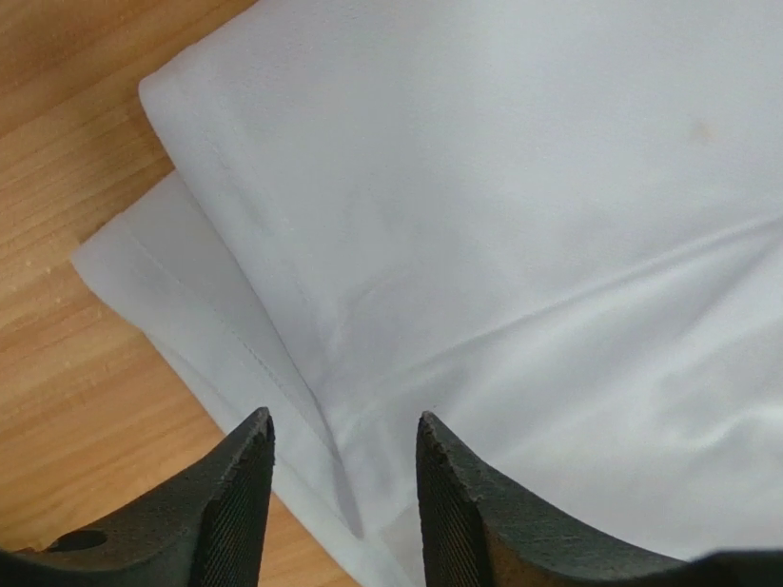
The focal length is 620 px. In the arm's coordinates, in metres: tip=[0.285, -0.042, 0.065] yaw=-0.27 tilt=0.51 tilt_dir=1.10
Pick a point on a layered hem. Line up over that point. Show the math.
Layered hem: at (301, 357)
Where the gripper would land: (327, 348)
Error right in the picture: about -0.009 m
Error up in the picture: about -0.002 m
Picture right, in the arm's axes = (cos(yaw), sin(yaw)) = (cos(-0.27), sin(-0.27)) = (0.964, -0.267)
Picture up, in the arm's axes = (-sin(yaw), cos(yaw)) = (0.267, 0.964)
Move = error right * picture right + error up * picture up = -0.009 * (0.964, -0.267) + (-0.002) * (0.267, 0.964) = (-0.009, 0.000) m
Target = tip + move = (0.285, -0.042) + (-0.009, 0.000) = (0.276, -0.042) m
Length of the move = sqrt((-0.009)^2 + 0.000^2) = 0.009 m
Lined up before the move (within 0.02 m)? 0.009 < 0.02, so yes
